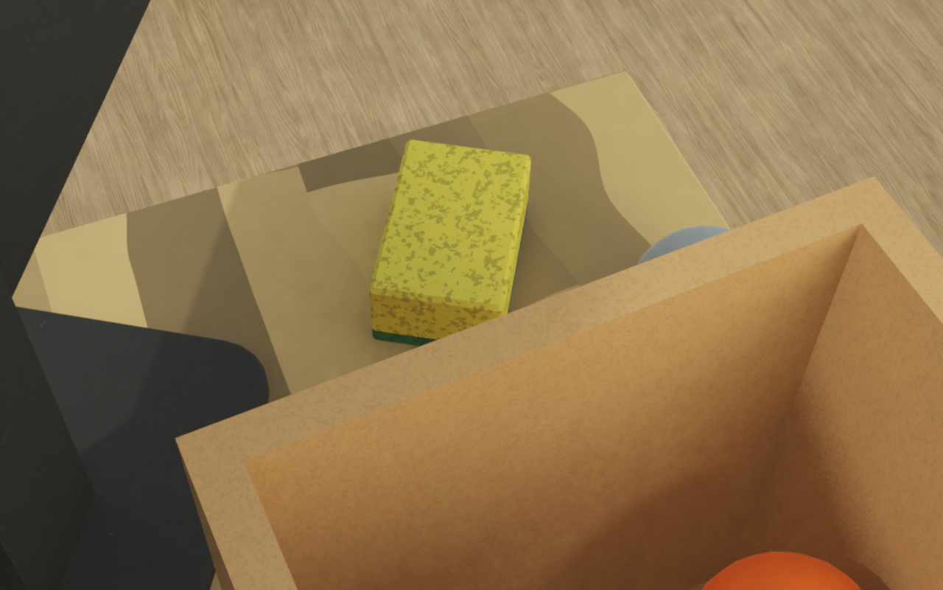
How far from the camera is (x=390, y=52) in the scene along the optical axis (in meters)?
1.881

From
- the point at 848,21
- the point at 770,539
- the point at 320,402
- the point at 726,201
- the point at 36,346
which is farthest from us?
the point at 848,21

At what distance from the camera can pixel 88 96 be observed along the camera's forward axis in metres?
0.555

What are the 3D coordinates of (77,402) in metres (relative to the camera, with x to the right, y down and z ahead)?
(-0.164, 0.045, 0.582)

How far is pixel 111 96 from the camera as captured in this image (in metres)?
1.825

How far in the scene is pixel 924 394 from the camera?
0.374 m

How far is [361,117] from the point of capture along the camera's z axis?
1.811m

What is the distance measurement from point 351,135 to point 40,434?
1.325 metres

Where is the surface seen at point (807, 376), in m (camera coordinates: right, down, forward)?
(0.104, 0.025, 0.432)

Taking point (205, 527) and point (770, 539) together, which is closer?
point (205, 527)

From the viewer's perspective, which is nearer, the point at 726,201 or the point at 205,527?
the point at 205,527

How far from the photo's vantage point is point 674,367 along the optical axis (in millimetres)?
391

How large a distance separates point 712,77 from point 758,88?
0.063 m

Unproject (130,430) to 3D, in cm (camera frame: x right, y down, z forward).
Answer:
(-14.1, 5.6, 57.5)

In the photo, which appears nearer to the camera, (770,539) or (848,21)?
(770,539)

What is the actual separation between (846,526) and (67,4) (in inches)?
13.19

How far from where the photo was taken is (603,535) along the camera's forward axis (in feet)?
1.521

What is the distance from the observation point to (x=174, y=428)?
1.889 feet

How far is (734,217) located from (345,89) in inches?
21.01

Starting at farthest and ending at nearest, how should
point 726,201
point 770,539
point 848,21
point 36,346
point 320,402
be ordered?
1. point 848,21
2. point 726,201
3. point 36,346
4. point 770,539
5. point 320,402

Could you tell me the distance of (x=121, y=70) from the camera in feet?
6.081

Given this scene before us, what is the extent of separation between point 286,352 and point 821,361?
266mm

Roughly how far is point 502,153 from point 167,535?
0.734 feet
